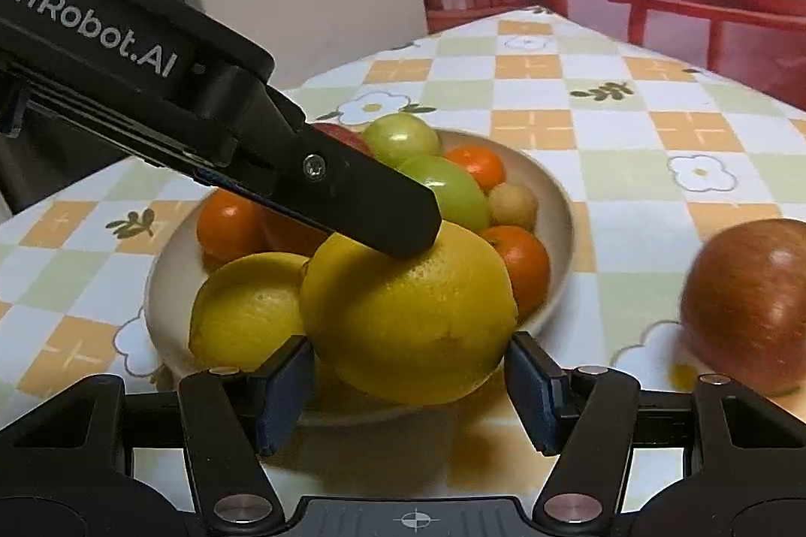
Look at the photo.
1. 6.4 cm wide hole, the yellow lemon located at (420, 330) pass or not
yes
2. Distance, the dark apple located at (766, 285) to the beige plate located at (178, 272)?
25.4 cm
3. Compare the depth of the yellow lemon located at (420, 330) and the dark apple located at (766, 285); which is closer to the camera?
the yellow lemon
